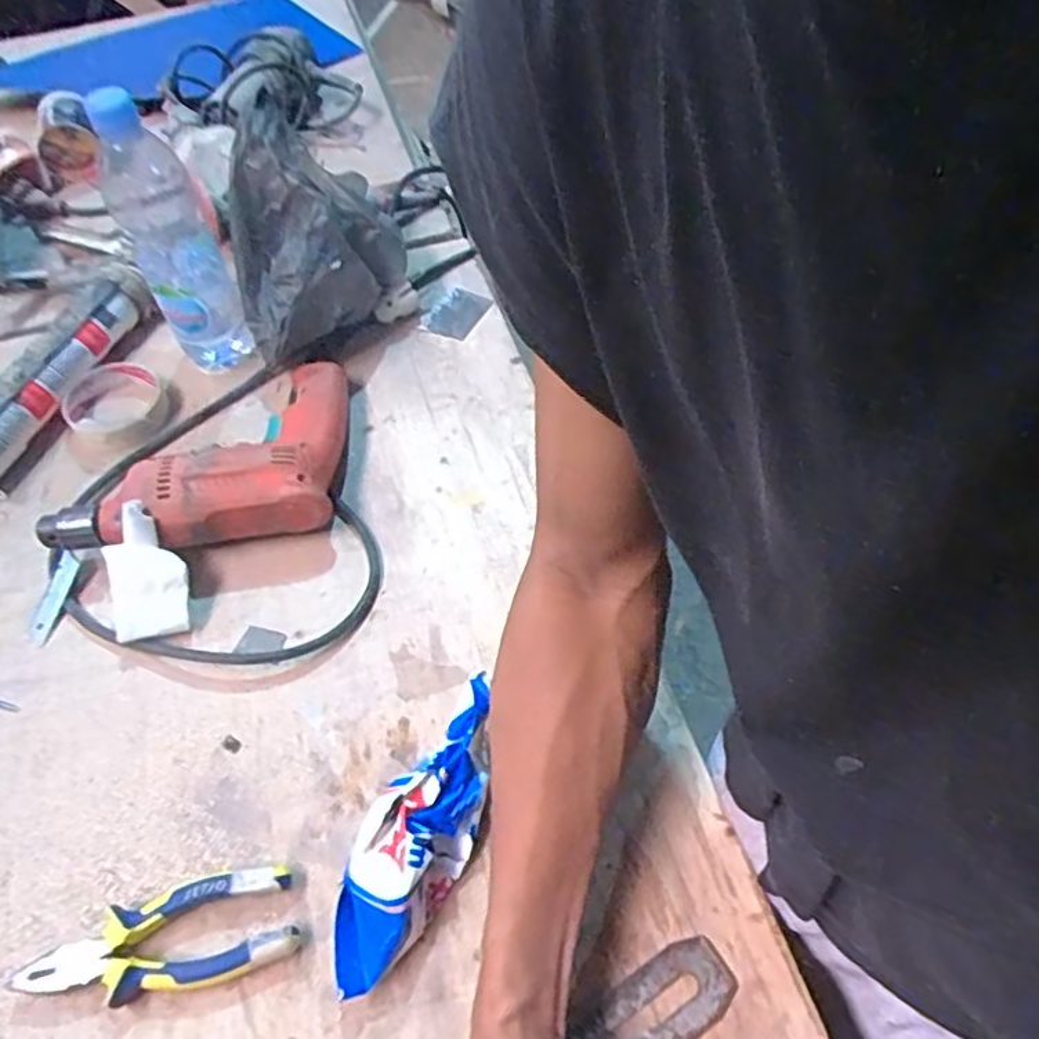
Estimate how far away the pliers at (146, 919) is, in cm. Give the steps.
Edge pixels: (27, 965), (290, 888)
Real size across the line of sight ≈ 16.1 cm
Apparent size = √((290 − 27)² + (965 − 888)²) = 274 px
Focal length ≈ 780 px
Distance = focal length × real size ÷ apparent size = 780 × 16.1 ÷ 274 = 45.8 cm
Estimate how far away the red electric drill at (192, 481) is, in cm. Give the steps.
Edge pixels: (41, 545), (344, 369)
Real size across the line of sight ≈ 28.7 cm
Apparent size = √((344 − 41)² + (545 − 369)²) = 350 px
Distance = focal length × real size ÷ apparent size = 780 × 28.7 ÷ 350 = 64.0 cm
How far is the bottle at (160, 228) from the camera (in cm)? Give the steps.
Edge pixels: (94, 90), (236, 366)
Real size across the line of sight ≈ 25.4 cm
Apparent size = √((236 − 94)² + (366 − 90)²) = 310 px
Distance = focal length × real size ÷ apparent size = 780 × 25.4 ÷ 310 = 63.9 cm
